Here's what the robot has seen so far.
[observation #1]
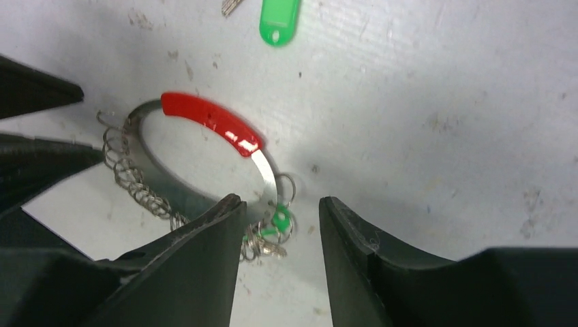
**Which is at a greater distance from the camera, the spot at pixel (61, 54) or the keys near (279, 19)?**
the spot at pixel (61, 54)

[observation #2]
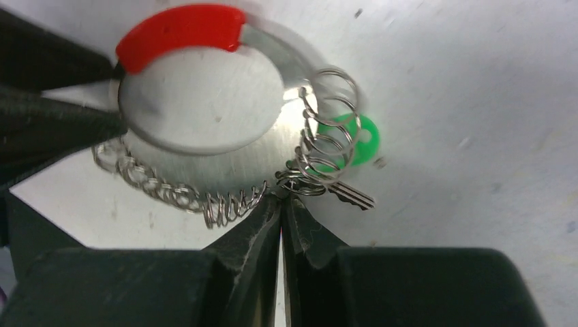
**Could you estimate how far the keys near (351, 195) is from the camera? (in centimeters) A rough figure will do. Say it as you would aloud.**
fourteen centimetres

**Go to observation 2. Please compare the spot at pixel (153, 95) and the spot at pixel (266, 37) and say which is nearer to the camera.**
the spot at pixel (266, 37)

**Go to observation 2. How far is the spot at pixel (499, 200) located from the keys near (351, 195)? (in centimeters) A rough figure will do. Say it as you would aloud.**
six centimetres

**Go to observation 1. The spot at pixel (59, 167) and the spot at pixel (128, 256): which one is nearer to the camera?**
the spot at pixel (128, 256)

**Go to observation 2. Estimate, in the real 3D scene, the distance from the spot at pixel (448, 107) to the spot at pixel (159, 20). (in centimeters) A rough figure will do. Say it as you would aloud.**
thirteen centimetres

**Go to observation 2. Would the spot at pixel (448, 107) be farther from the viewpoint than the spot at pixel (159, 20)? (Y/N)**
N

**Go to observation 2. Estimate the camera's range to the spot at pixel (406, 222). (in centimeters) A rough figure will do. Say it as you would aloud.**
thirteen centimetres

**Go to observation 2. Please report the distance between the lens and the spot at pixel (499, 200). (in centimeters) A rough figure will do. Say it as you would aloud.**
eleven centimetres

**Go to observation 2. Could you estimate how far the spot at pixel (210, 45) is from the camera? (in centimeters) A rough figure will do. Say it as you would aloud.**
thirteen centimetres

